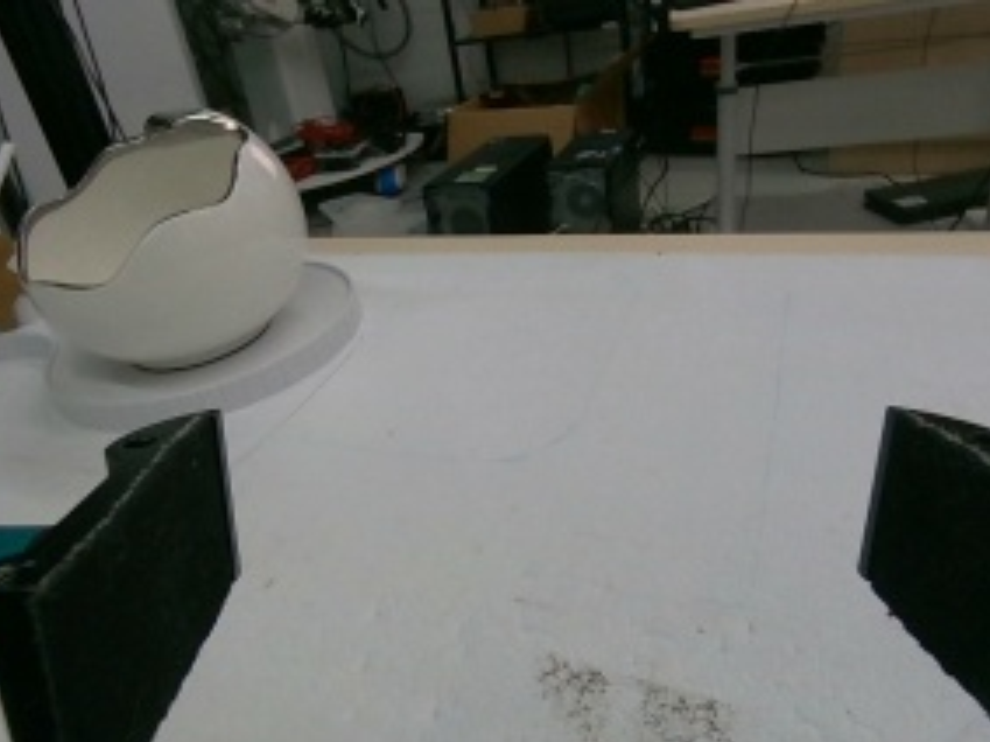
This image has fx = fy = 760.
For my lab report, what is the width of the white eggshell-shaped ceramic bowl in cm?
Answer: 12.5 centimeters.
